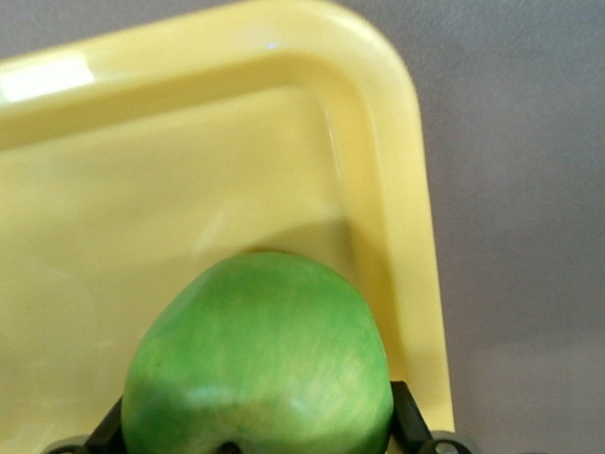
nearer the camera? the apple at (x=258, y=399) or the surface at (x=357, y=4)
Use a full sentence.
Of the surface at (x=357, y=4) and the apple at (x=258, y=399), the one nearer the lens is the apple at (x=258, y=399).

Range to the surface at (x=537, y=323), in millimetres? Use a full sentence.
From where the picture was taken, the surface at (x=537, y=323) is about 184 mm away.

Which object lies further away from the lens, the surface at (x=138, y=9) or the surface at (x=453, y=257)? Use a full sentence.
Of the surface at (x=138, y=9) and the surface at (x=453, y=257), the one sitting further away is the surface at (x=453, y=257).

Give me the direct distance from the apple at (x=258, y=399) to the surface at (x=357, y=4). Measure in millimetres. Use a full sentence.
The vector from the apple at (x=258, y=399) to the surface at (x=357, y=4) has a length of 120 mm.

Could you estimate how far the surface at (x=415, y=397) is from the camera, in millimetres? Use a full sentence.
The camera is separated from the surface at (x=415, y=397) by 160 mm.

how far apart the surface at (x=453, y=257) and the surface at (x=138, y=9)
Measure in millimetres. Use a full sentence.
As the crow flies, the surface at (x=453, y=257) to the surface at (x=138, y=9) is 140 mm.

